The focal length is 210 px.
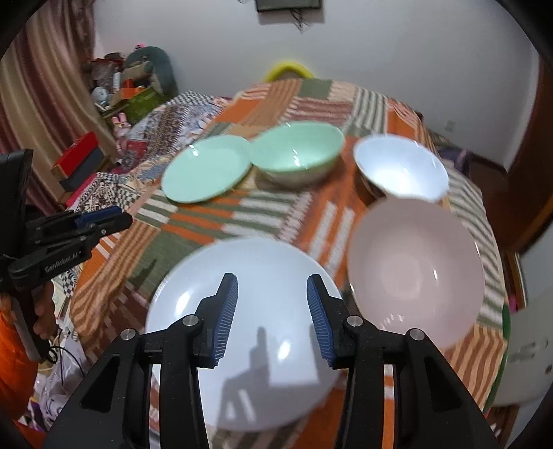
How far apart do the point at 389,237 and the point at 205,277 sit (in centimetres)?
20.7

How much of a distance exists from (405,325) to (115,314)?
14.60 inches

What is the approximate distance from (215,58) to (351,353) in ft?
5.71

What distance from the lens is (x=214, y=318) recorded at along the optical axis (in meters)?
0.08

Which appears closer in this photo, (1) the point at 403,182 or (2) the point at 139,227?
(1) the point at 403,182

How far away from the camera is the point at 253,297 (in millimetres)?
214

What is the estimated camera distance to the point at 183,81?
4.348 ft

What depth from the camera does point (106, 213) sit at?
0.18m

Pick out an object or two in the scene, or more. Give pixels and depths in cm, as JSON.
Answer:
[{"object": "pink bowl", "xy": [413, 273], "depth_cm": 19.7}, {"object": "white plate", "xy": [249, 332], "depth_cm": 19.4}]

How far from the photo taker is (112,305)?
0.820 feet

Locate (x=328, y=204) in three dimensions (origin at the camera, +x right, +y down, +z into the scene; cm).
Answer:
(7.6, -3.3, 27.2)

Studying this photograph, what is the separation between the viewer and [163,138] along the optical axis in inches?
31.93

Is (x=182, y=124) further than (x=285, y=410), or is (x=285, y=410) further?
(x=182, y=124)

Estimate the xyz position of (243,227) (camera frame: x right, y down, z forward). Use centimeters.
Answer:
(-3.5, -0.3, 27.4)

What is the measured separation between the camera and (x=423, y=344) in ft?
0.18

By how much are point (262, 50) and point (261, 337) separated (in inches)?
62.10

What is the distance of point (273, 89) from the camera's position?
665 mm

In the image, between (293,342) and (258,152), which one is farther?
(258,152)
